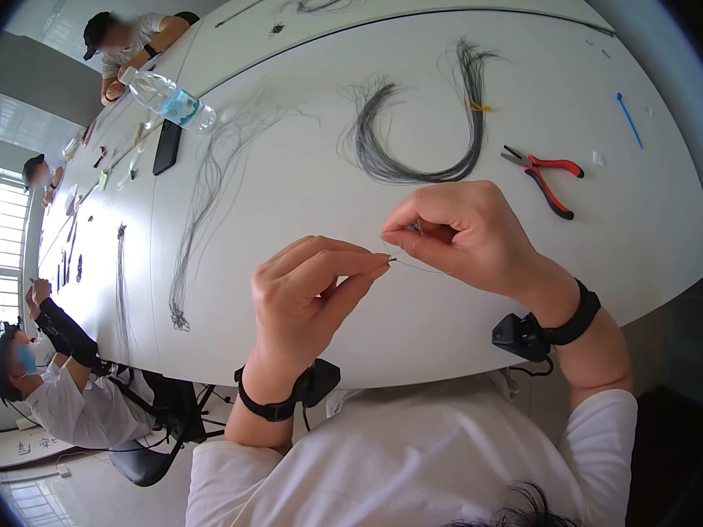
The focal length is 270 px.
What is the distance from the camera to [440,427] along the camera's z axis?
21.3 cm

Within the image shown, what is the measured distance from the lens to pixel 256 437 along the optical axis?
0.253 meters

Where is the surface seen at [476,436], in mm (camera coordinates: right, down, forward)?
(119, 161, 194)

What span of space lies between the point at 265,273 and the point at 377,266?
7.6 centimetres

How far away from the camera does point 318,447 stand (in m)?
0.213

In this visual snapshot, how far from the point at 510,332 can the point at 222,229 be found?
15.93 inches

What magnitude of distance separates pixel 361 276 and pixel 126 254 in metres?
0.615

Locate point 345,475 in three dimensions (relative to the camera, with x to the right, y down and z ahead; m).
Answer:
(-0.003, 0.178, 0.175)

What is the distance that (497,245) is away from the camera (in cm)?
15.7

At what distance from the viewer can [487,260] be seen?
0.163 metres

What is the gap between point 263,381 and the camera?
0.210 metres

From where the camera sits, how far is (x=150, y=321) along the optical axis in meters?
0.424

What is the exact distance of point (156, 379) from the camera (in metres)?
0.791

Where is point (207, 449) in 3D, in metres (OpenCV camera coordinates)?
(-0.168, 0.223, 0.229)

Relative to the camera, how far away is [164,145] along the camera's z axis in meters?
0.452
